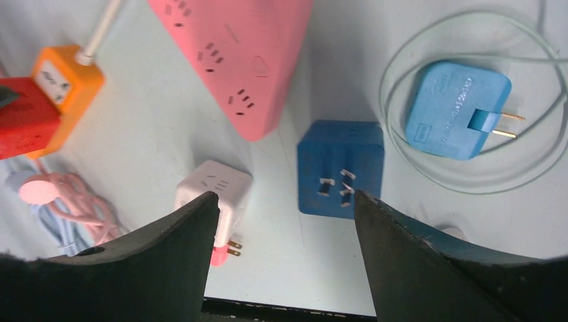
- Camera's-eye view: which sideways move, right or left, would risk hitting the red cube adapter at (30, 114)?
- left
- In a horizontally flipped copy of this photo, is the pink power strip to the left or right of the red cube adapter?
- left
- If pixel rows were numbered from the bottom of the photo upward, which of the pink power strip or the red cube adapter would sit on a lower-numbered row?
- the red cube adapter
